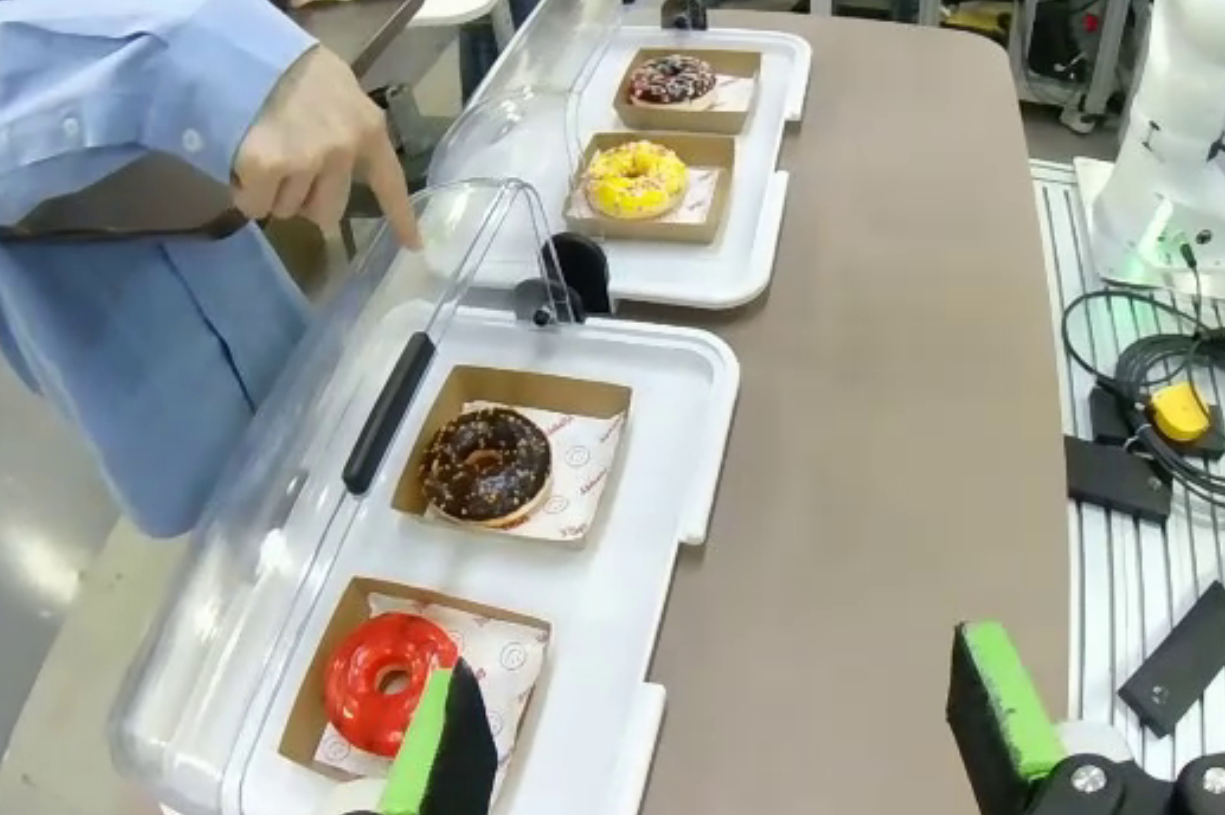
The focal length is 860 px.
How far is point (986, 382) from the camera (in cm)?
66.5
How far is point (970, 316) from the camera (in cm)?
71.2
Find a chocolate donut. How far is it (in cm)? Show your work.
Pixel: (486, 465)
Edges: (425, 453), (550, 478)
Size in pixels = √((550 - 425)² + (478 - 453)²) = 127 px
True size ≈ 9.3 cm
Distance = focal length · true size / size in pixels = 860 · 9.3 / 127 = 63.0 cm
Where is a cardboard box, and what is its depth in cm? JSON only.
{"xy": [740, 67], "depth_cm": 95.7}
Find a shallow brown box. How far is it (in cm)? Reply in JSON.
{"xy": [306, 719], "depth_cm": 46.7}
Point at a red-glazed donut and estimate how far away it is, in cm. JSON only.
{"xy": [392, 643], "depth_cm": 48.8}
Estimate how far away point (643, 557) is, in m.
0.554
